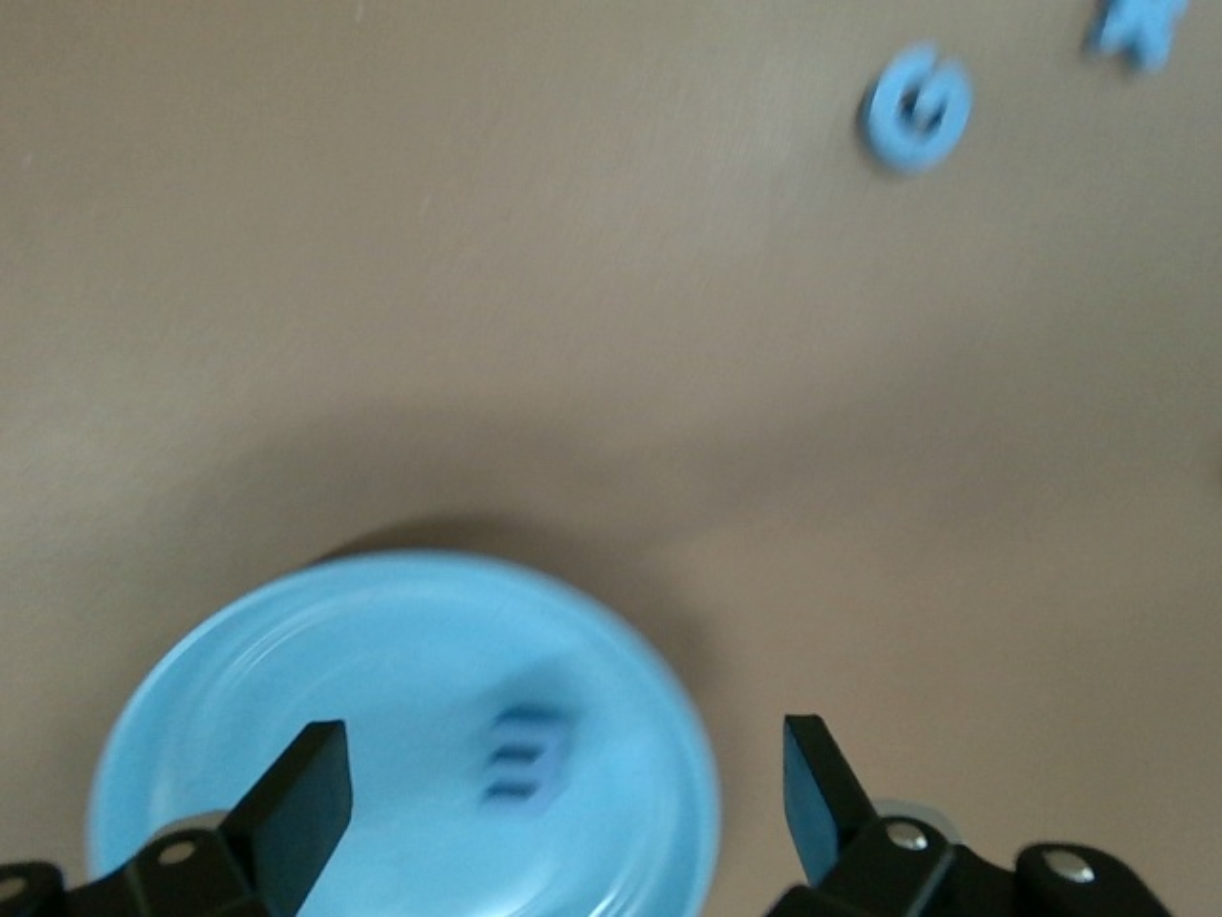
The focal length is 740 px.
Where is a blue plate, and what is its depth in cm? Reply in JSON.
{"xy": [455, 660], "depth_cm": 24.8}
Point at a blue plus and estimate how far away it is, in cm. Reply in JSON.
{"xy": [1148, 33], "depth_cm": 23.5}
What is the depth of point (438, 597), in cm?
24.0
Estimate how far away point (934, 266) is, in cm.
24.8
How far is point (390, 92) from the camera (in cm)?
22.2
